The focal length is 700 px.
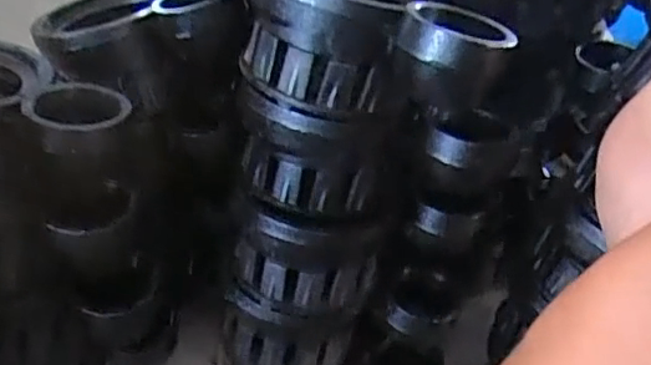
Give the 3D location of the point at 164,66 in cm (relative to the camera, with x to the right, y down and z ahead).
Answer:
(-14.2, -10.2, 62.3)

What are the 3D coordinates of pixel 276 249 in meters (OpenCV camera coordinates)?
(-0.039, 0.055, 0.567)

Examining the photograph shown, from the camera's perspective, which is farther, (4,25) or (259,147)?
(4,25)

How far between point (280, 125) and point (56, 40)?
22.2cm

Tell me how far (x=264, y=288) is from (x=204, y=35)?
224 millimetres

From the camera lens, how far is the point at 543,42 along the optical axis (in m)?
0.690

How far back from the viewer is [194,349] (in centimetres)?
80.4

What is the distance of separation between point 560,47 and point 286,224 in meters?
0.342

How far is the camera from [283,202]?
22.55 inches

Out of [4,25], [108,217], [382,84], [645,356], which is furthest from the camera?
[4,25]

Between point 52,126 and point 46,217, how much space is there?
0.123 metres

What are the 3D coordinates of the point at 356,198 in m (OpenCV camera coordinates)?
(0.025, 0.013, 0.566)

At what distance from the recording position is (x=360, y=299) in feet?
2.019

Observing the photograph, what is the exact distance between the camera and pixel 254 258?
1.960ft

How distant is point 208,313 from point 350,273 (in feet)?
0.892

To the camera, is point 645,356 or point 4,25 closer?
point 645,356

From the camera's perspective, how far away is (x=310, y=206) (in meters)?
0.568

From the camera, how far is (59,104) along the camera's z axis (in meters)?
0.520

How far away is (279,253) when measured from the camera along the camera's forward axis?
22.45 inches

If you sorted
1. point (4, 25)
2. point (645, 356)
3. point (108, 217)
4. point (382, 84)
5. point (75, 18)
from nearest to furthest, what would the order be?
point (645, 356), point (382, 84), point (108, 217), point (75, 18), point (4, 25)

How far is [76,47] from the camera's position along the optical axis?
0.608m

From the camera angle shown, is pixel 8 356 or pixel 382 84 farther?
pixel 8 356

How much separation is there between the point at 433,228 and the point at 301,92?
171 mm
